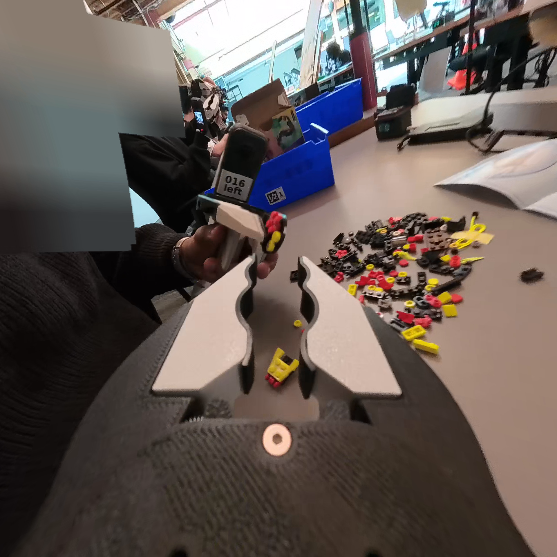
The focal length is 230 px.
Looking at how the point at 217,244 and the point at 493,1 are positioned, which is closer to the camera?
the point at 217,244

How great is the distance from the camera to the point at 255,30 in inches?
181.73

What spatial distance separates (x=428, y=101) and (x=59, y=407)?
1022 millimetres

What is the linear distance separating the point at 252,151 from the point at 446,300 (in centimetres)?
25.2

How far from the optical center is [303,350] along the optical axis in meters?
0.07

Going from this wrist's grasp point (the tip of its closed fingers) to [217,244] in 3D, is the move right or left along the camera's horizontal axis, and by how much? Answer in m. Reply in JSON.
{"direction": "left", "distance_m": 0.067}

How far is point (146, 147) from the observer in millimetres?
942

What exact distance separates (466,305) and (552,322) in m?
0.05

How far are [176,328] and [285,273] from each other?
265mm

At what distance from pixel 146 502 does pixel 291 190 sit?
533 mm

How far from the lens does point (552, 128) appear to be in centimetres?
34.1

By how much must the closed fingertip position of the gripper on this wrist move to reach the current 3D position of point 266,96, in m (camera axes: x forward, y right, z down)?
(0.395, -0.029, -0.412)

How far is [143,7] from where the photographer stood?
4.15 metres

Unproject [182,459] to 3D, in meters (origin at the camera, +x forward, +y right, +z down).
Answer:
(0.047, -0.019, 0.036)

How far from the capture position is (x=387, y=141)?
1.927 ft

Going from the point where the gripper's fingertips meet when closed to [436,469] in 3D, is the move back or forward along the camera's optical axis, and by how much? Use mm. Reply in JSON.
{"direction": "back", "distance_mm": 107}

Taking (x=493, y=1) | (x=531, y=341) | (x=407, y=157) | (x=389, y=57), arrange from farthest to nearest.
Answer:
(x=389, y=57), (x=493, y=1), (x=407, y=157), (x=531, y=341)

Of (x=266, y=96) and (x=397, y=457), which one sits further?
(x=266, y=96)

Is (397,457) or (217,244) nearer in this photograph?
(397,457)

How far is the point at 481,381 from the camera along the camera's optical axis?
0.16 meters

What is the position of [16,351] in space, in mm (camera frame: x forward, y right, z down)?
(176, -197, 55)

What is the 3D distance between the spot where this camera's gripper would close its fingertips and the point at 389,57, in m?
3.35

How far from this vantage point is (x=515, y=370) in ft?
0.50

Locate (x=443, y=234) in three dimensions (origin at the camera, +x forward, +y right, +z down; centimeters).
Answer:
(25.3, 17.8, -4.8)

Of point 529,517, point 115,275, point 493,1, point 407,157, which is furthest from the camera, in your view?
point 493,1

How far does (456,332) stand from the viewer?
7.31 inches

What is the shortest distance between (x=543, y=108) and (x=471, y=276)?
429 mm
